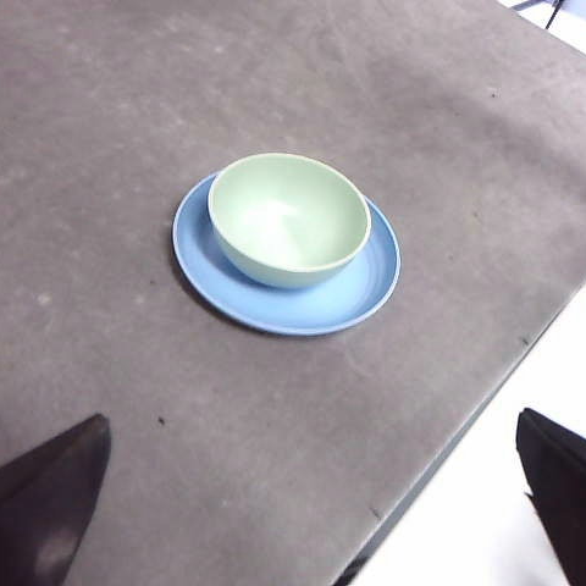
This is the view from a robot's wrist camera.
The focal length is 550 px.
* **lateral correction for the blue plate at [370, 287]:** right
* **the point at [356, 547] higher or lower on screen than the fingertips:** lower
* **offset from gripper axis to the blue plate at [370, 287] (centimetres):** 4.7 right, then 9.4 down
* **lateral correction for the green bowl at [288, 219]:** left
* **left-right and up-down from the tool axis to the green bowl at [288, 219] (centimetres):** 2.6 left, then 4.4 down
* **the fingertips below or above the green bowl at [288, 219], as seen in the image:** below
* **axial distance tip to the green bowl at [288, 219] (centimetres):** 40.4
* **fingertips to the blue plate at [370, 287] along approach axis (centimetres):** 35.1
